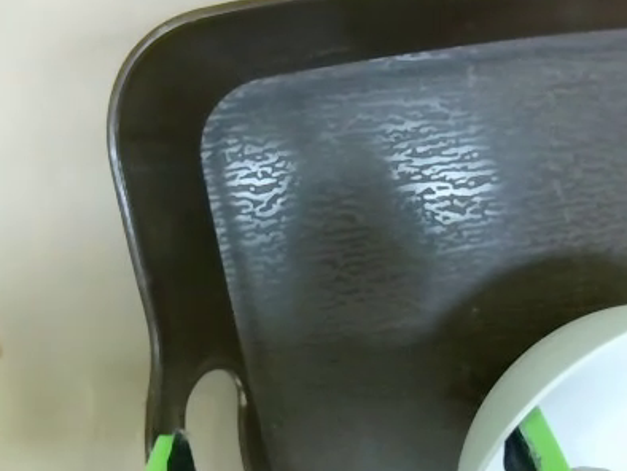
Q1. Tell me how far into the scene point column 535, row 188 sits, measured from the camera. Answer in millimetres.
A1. about 172mm

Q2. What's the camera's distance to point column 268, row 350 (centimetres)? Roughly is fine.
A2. about 17cm

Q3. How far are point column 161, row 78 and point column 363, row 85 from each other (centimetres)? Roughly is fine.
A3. about 6cm

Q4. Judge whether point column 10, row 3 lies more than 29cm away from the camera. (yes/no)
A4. no

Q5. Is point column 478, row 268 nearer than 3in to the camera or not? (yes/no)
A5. no

